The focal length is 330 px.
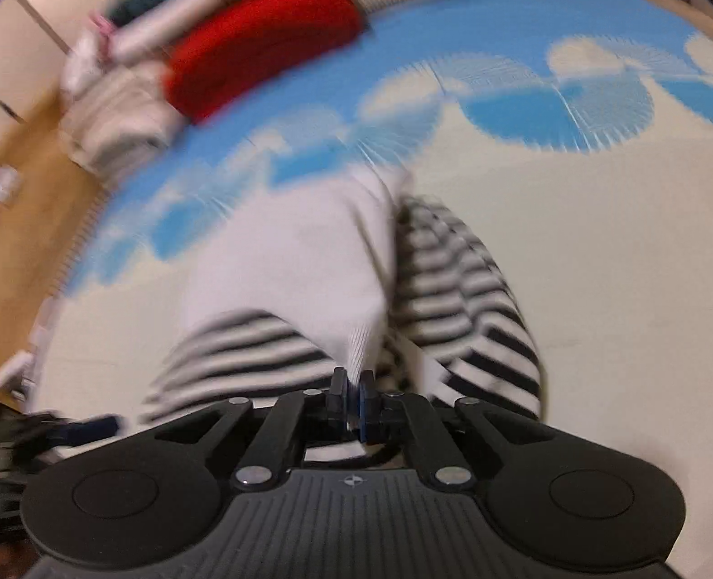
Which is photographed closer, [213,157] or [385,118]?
[385,118]

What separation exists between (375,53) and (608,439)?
27.84 inches

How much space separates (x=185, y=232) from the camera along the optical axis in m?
0.489

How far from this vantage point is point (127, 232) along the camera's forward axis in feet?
2.267

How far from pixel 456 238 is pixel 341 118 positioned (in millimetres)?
326

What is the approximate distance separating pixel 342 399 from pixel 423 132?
32.8cm

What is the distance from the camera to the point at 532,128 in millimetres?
275

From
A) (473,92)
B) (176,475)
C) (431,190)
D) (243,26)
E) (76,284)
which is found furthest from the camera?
(76,284)

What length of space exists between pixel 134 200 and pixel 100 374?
591 millimetres

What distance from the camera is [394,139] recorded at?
35.8cm

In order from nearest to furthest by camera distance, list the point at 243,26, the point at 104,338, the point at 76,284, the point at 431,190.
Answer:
1. the point at 431,190
2. the point at 104,338
3. the point at 243,26
4. the point at 76,284

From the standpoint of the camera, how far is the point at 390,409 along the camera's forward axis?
3.77 inches

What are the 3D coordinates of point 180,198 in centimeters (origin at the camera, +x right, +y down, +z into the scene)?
(-34.8, -18.2, 59.0)

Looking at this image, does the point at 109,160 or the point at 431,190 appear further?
the point at 109,160

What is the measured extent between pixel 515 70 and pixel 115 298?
29.78 inches

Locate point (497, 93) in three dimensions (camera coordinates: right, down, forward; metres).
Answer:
(0.166, -0.232, 0.326)

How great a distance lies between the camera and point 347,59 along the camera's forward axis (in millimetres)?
601

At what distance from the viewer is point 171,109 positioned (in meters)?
0.799

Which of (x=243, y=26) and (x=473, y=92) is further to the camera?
(x=243, y=26)

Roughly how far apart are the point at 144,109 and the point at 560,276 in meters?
1.116

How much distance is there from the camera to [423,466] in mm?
58

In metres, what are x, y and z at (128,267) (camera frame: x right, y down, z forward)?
(-0.449, -0.047, 0.559)

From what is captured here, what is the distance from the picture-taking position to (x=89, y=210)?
102.5cm
